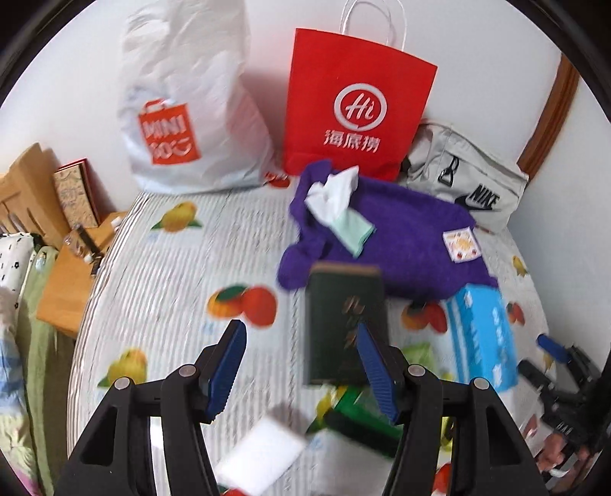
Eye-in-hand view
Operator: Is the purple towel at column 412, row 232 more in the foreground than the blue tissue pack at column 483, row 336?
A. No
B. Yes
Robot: A
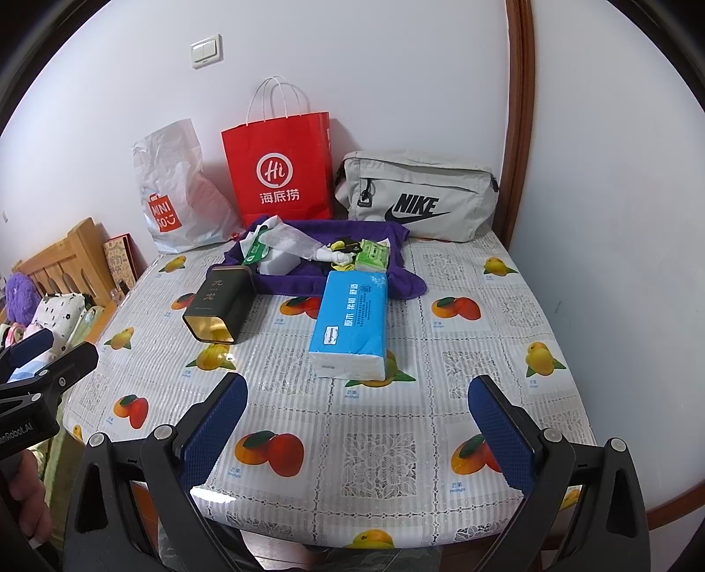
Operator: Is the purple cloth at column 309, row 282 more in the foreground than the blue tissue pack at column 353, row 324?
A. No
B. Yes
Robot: A
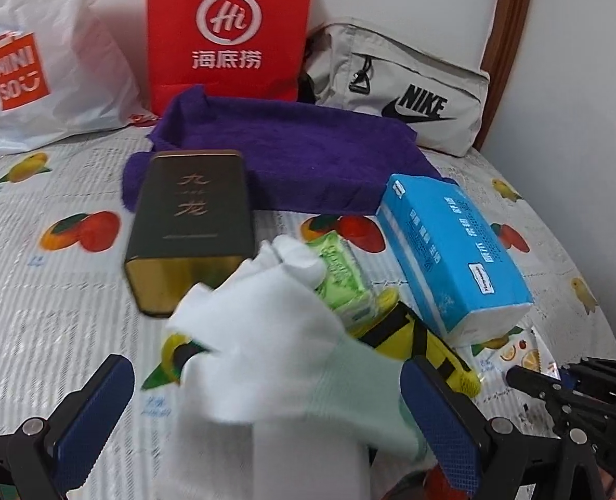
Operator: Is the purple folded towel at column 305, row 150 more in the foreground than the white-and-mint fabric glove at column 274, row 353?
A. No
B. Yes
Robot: A
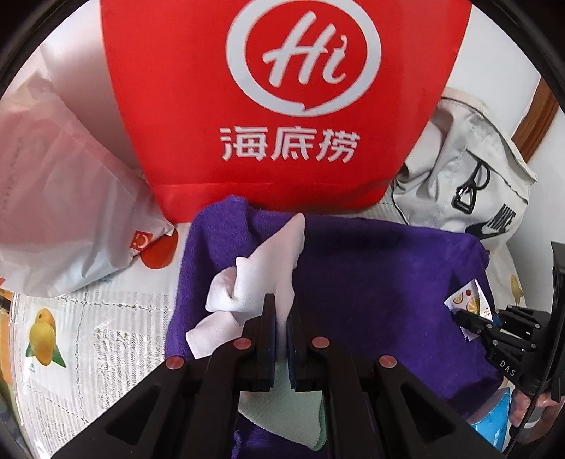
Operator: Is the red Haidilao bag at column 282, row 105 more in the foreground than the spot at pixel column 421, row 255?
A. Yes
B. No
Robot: A
